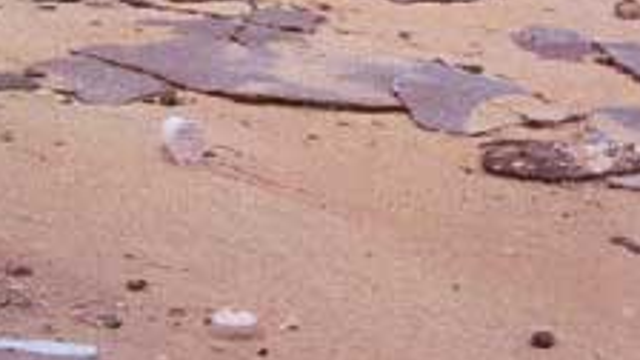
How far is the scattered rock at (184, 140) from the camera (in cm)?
536.3
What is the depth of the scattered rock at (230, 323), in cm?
385.5
